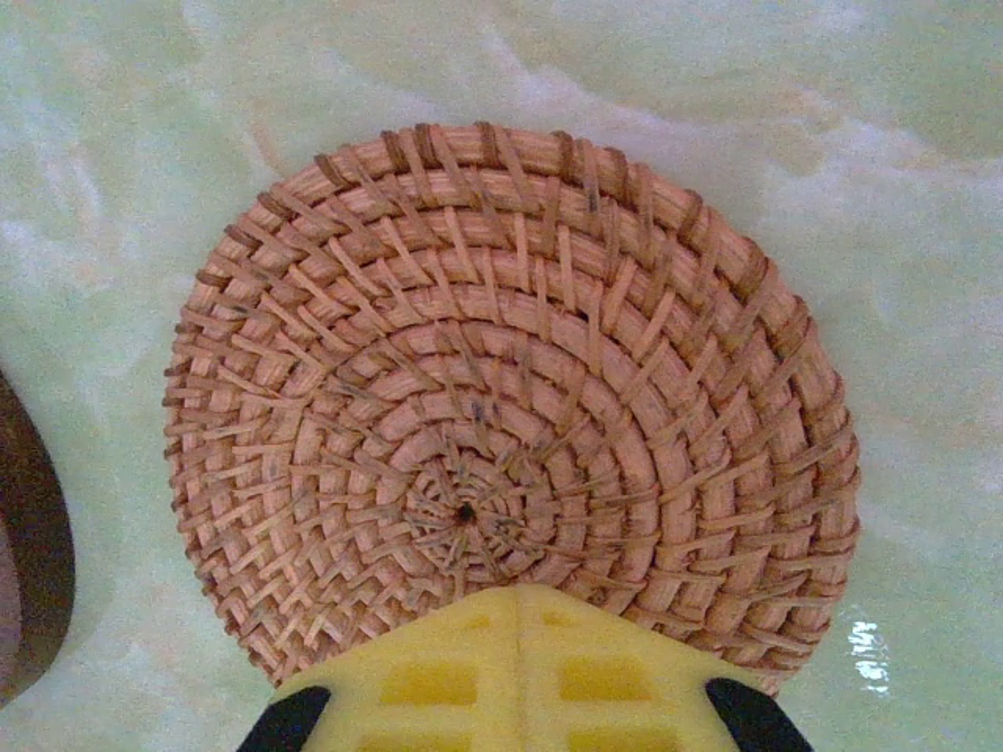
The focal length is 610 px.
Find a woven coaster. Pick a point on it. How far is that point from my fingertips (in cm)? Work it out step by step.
Where the fingertips would meet: at (517, 616), depth: about 9.3 cm
Woven coaster: at (481, 356), depth: about 8.5 cm
Forward = object depth - fingertip depth = 8.5 - 9.3 = -0.8 cm
Right of the fingertips: about -0.5 cm
Down from the fingertips: about -3.9 cm
Straight-line distance = sqrt(forward^2 + right^2 + down^2) = sqrt((-0.8)^2 + (-0.5)^2 + (-3.9)^2) = 4.0 cm
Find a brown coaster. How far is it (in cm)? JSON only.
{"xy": [36, 544], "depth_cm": 11.1}
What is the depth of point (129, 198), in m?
0.096
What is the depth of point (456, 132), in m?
0.079
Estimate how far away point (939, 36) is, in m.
0.069
